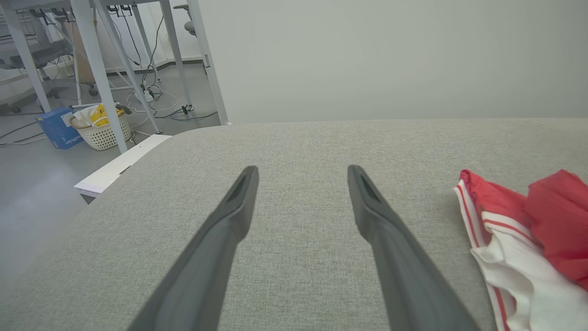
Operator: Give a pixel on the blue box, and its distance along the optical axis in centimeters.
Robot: column 57, row 128, 134.2 centimeters
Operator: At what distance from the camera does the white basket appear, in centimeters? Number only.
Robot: 128.0
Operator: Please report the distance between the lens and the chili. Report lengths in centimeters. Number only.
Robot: not in frame
